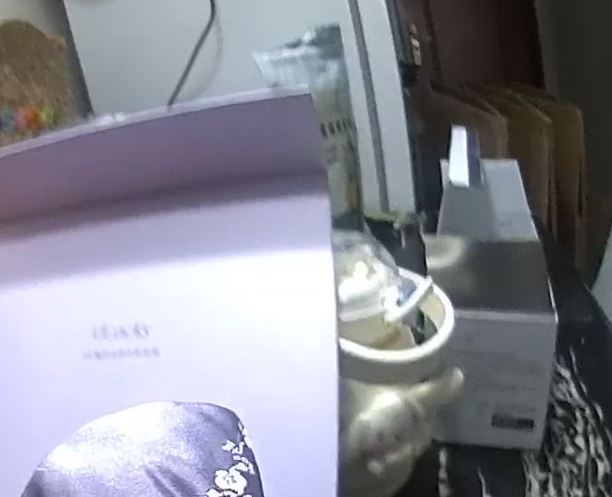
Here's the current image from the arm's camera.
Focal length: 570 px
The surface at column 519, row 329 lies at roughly 34.7 centimeters from the camera.
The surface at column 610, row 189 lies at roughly 286.2 centimeters from the camera.
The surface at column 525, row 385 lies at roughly 35.9 centimeters from the camera.
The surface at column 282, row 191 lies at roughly 31.7 centimeters from the camera.
